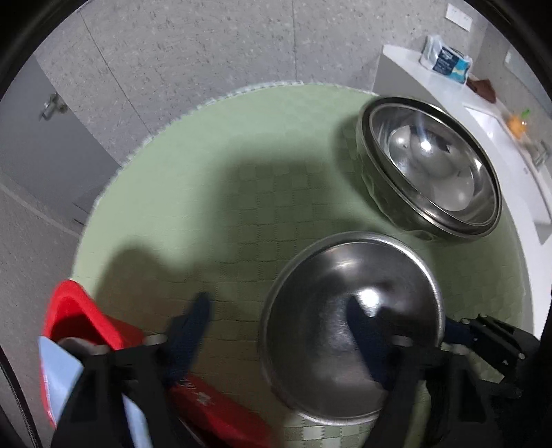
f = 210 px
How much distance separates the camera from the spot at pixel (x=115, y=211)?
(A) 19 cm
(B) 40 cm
(A)

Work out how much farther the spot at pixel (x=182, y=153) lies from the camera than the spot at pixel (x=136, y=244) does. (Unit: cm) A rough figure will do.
4 cm

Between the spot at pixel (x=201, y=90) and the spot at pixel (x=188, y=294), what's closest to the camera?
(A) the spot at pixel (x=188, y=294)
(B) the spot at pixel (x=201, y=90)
(A)

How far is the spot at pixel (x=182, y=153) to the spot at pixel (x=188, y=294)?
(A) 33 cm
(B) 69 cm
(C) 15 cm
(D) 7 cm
(C)

